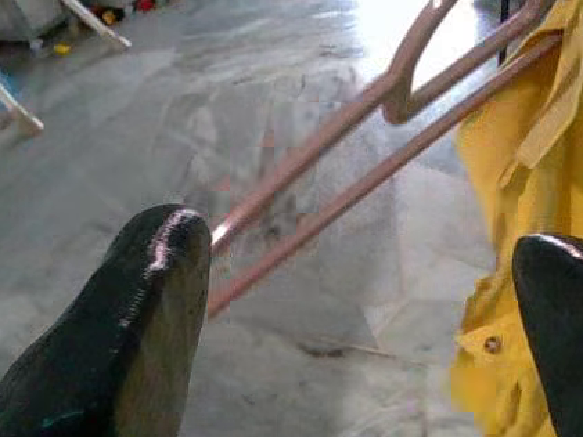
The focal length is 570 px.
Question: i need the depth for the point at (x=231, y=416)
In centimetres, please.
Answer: ~88.3 centimeters.

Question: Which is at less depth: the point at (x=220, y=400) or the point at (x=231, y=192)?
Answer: The point at (x=220, y=400).

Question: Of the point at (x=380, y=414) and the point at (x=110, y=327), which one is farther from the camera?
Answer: The point at (x=380, y=414).

